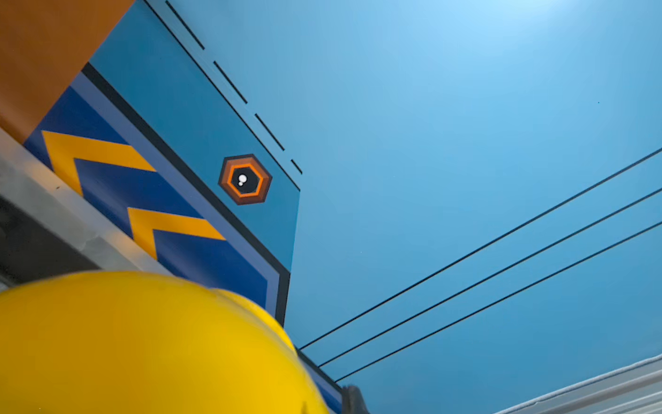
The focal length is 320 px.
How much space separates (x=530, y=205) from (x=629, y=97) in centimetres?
9.9

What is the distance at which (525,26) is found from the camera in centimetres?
22.6

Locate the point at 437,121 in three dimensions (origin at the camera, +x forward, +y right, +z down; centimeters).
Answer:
(25.5, 8.4, -6.3)

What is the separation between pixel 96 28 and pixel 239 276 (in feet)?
0.728

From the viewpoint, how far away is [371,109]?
25.1 centimetres

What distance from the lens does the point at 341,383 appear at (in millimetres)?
400

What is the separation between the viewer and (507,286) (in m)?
0.326

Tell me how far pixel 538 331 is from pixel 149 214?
0.428 meters

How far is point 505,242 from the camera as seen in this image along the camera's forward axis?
0.302 m

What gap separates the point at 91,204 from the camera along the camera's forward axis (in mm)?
288

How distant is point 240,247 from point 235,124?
0.112m

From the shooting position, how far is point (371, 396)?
0.411 meters

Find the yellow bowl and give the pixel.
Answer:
[107, 389]

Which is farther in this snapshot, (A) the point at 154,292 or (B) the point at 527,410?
(B) the point at 527,410

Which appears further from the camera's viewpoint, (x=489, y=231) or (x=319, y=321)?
(x=319, y=321)

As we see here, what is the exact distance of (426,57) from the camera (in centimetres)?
23.5

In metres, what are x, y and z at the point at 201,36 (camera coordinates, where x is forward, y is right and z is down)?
(0.231, -0.093, -0.114)

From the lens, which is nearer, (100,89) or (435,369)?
(100,89)
